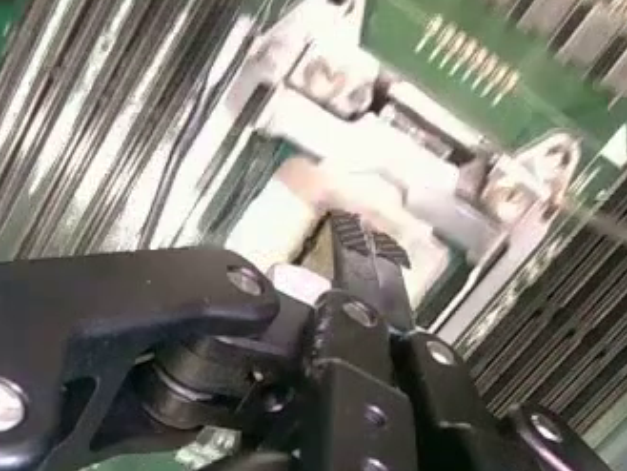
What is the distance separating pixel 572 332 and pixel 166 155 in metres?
0.102

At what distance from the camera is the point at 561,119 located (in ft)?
0.526

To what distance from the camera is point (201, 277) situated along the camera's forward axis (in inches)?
4.24

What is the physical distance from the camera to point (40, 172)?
0.523ft

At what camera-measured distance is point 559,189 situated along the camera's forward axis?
165 millimetres

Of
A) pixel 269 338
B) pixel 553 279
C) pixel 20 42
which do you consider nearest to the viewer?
pixel 269 338

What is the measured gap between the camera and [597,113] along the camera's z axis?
0.160 metres

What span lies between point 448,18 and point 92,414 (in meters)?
0.103

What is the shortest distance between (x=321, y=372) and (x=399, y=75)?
7.8cm

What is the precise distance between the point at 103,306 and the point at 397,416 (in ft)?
0.126

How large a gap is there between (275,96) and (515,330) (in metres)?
0.079

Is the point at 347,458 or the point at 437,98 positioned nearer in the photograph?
the point at 347,458

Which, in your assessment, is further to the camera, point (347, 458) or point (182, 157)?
point (182, 157)

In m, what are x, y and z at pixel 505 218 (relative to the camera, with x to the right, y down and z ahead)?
(0.041, -0.003, 0.162)

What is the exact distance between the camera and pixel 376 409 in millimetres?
93

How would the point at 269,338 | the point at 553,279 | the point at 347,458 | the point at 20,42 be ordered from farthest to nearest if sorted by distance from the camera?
the point at 553,279
the point at 20,42
the point at 269,338
the point at 347,458

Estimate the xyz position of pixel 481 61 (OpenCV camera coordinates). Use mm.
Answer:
(33, -34, 155)

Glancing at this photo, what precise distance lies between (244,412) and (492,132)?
8.4cm

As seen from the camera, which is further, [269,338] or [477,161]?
[477,161]

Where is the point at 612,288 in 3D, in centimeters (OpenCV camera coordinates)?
(6.9, 1.2, 17.5)

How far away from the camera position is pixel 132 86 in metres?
0.154

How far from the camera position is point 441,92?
15.7 centimetres

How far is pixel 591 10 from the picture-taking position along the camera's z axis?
148mm
